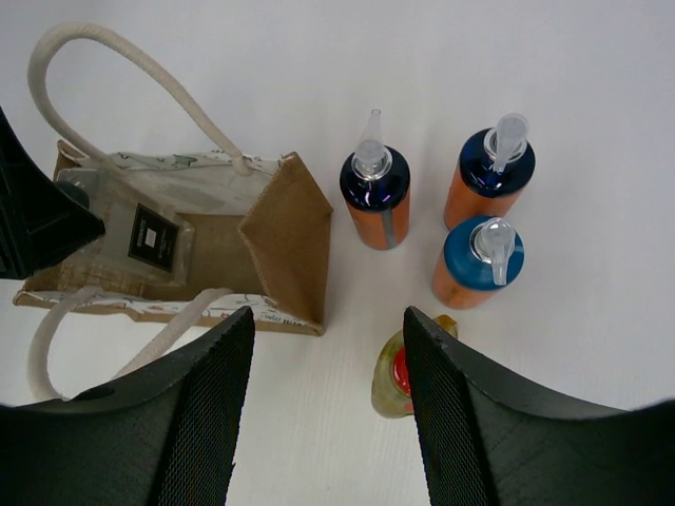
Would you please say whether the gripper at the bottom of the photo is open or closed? It is open
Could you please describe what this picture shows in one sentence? A gripper is held over a white surface with three orange pump bottles with blue tops, a yellowish container with a red top, and an open brown bag with rope handles that has a clear container inside.
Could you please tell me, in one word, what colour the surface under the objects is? White
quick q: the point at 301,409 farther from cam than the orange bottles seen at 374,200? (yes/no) yes
